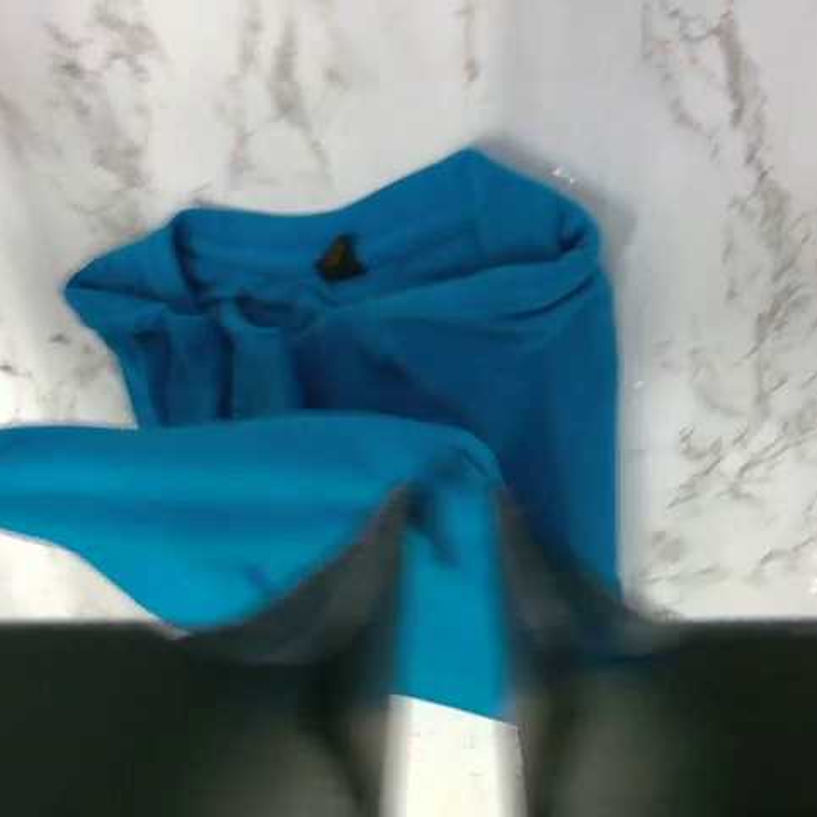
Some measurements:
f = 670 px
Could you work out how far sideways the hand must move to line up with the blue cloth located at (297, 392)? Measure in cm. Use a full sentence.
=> To be in line with the blue cloth, the fingertips should slide 6.1 centimetres left.
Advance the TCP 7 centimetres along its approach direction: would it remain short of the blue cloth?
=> yes
